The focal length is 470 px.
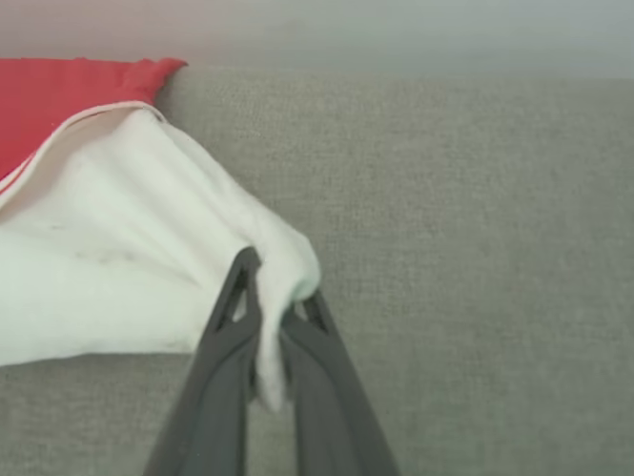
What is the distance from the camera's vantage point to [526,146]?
0.261 metres

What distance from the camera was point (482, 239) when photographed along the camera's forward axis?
22.4cm

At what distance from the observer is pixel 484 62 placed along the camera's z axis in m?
0.447

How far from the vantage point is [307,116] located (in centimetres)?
25.8

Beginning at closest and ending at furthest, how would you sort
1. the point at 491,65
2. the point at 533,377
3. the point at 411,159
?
the point at 533,377 → the point at 411,159 → the point at 491,65

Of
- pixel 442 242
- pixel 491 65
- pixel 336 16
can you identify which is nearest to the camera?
pixel 442 242

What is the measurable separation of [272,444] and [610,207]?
0.655ft

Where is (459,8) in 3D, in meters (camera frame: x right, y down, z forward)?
(0.117, -0.192, 0.399)

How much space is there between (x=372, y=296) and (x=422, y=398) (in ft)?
0.146

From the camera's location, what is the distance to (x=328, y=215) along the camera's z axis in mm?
222

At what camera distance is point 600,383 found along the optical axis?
19.5 cm

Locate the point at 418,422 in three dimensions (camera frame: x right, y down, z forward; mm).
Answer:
(37, 68, 178)

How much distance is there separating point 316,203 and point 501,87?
0.149 metres

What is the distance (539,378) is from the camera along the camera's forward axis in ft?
0.633

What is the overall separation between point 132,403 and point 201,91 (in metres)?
0.177

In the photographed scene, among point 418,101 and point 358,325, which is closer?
point 358,325

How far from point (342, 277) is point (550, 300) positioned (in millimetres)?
90

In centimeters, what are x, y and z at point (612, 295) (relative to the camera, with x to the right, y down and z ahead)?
(12.8, 2.5, 21.6)

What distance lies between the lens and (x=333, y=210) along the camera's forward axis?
0.224 metres

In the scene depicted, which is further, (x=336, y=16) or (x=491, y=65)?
(x=491, y=65)

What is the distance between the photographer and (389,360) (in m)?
0.189

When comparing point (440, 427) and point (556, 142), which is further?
point (556, 142)

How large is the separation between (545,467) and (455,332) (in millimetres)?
56
